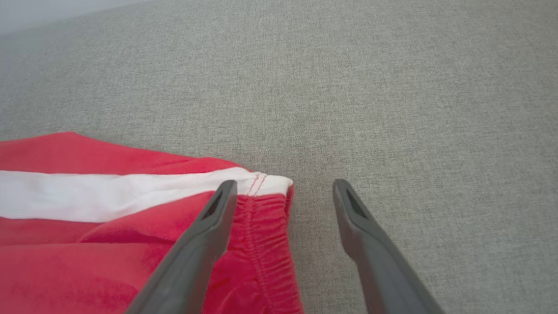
(1) Estimate the camera's range to the garment at (77, 220). Answer in a sentence.
Solution: Its depth is about 15.4 cm.
(2) What distance separates the garment at (77, 220) from the spot at (443, 168)? Tell me briefly.
Solution: Around 22.9 cm.
(3) Now find how far the spot at (95, 212) is from the spot at (490, 68). Tell me briefly.
Solution: About 28.7 cm apart.
(4) Which one is closer to the lens, the spot at (357, 93) or the spot at (70, 9), in this image? Tell me briefly.
Solution: The spot at (357, 93).
(5) How far does the camera sit from the spot at (443, 168)? Tell me briefly.
Solution: Depth: 13.6 cm.
